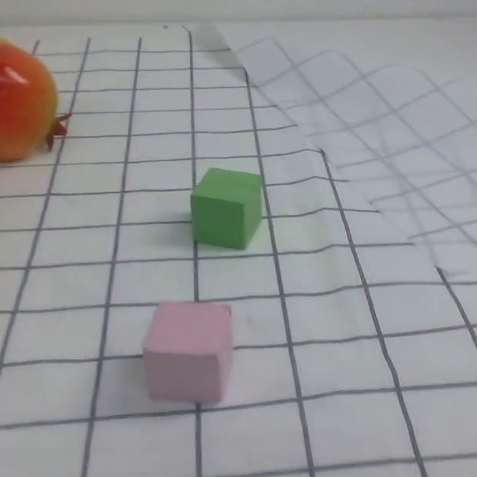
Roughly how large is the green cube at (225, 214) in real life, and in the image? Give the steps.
Real span ≈ 4.6 cm
Edges: (221, 246), (231, 171)
Apparent span = √((231 - 221)² + (246 - 171)²) = 76 px
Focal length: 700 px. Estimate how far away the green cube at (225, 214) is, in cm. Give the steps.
Depth = focal length × real span / apparent span = 700 × 4.6 / 76 = 42.4 cm
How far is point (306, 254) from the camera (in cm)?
41.7
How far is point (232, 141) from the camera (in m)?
0.52
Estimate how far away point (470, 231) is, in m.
0.44
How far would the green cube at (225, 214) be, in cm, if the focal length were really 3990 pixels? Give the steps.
Depth = focal length × real span / apparent span = 3990 × 4.6 / 76 = 241.5 cm
